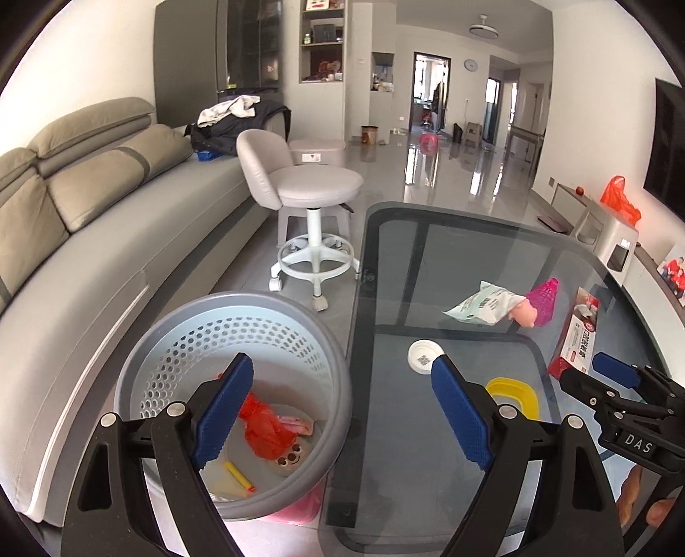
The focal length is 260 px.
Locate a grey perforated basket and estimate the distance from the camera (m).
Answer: (x=240, y=298), 0.309 m
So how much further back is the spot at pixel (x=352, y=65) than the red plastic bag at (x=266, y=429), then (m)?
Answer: 2.360
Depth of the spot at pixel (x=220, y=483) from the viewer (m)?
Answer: 0.310
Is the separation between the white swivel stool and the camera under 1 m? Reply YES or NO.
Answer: YES
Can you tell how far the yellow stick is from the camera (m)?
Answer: 0.330
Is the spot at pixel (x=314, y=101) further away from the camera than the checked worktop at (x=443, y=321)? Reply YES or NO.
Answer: Checked worktop not visible
